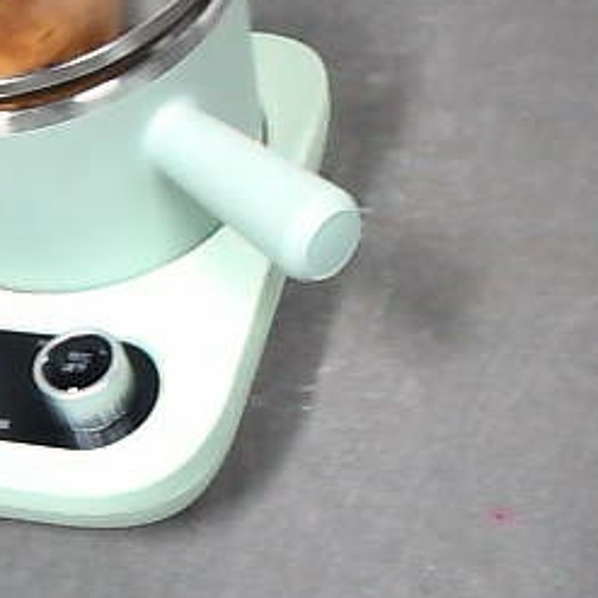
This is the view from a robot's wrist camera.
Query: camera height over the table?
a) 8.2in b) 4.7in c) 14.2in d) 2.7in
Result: c
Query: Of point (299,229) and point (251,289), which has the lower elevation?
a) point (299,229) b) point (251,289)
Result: b
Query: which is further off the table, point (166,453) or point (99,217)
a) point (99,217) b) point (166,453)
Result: a
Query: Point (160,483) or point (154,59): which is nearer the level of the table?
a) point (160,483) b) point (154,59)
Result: a
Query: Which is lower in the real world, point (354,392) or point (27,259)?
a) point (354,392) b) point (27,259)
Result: a
